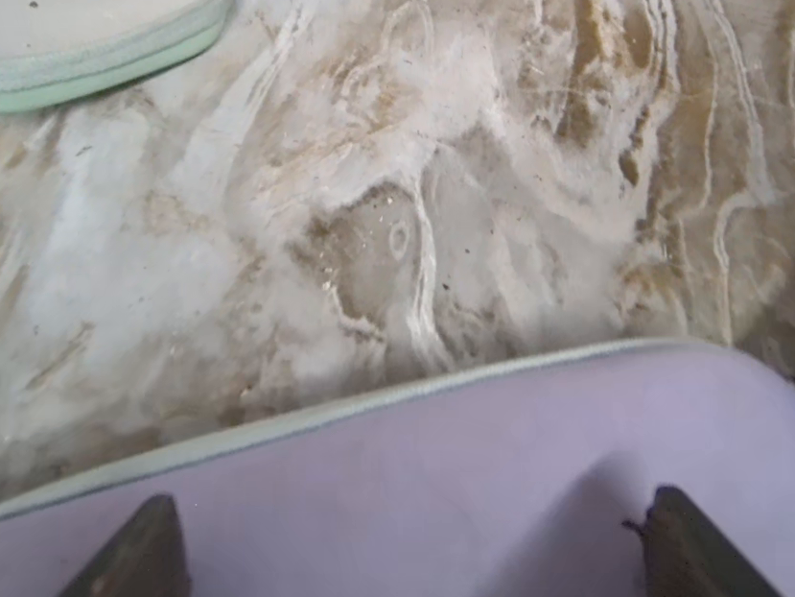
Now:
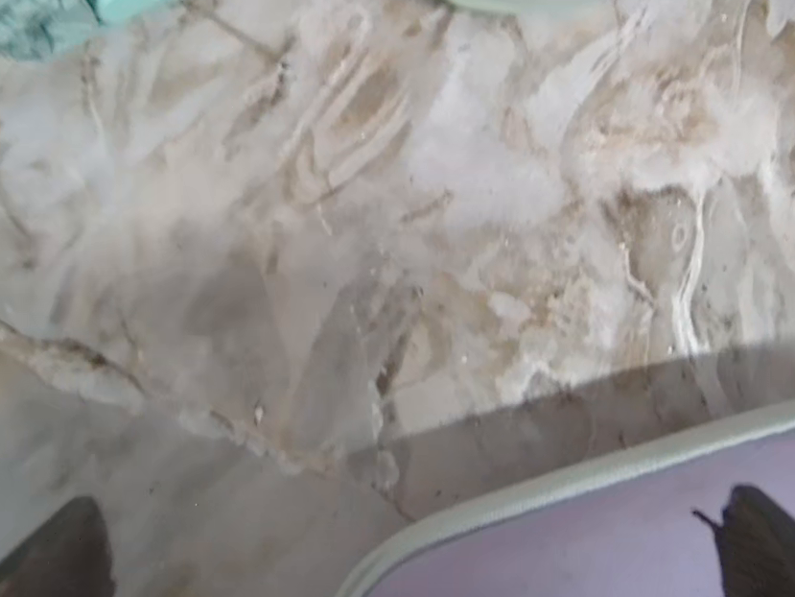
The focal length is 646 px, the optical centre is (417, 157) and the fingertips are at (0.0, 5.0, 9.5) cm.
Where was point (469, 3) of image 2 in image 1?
[44, 101]
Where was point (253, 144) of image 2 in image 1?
out of view
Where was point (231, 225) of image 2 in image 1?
out of view
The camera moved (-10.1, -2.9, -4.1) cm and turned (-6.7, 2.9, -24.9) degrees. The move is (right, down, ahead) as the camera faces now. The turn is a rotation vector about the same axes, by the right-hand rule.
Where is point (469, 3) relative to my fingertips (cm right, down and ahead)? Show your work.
Same point in image 1: (44, 101)
Lens distortion: small
Corrected for the turn = (44, 101) rotated by (6.7, -2.9, 24.9) degrees = (66, -147)
Parallax in x = 66 - 469 = -403 px
Pixels from centre = 66 - 417 = -351 px
Depth = (focal length · move right - pixels from centre · move ahead) / parallax = (646 · (-10.1) - (-351) · (-4.1)) / (-403) = (-6524.6 - 1439.1) / (-403) = -7963.7 / (-403) = 19.8 cm
Right of the camera ≈ 1.6 cm
Down from the camera ≈ -4.4 cm
From the fingertips = (right, down, depth) - fingertips = (1.6, -4.4, 19.8) - (0.0, 5.0, 9.5) = (1.6, -9.4, 10.3) cm
Would the fingertips close on that exact spot? no
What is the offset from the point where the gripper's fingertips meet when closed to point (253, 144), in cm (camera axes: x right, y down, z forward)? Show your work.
Same point in image 1: out of view, so can't triangulate
Depth ≈ 18.3 cm
Right of the camera = (x - centre x) · depth / focal length = (253 - 417) · 18.3 / 646 = -4.6 cm
Down from the camera = (y - centre y) · depth / focal length = (144 - 157) · 18.3 / 646 = -0.4 cm
From the fingertips = (right, down, depth) - fingertips = (-4.6, -0.4, 18.3) - (0.0, 5.0, 9.5) = (-4.6, -5.4, 8.8) cm
Would the fingertips close on that exact spot? no
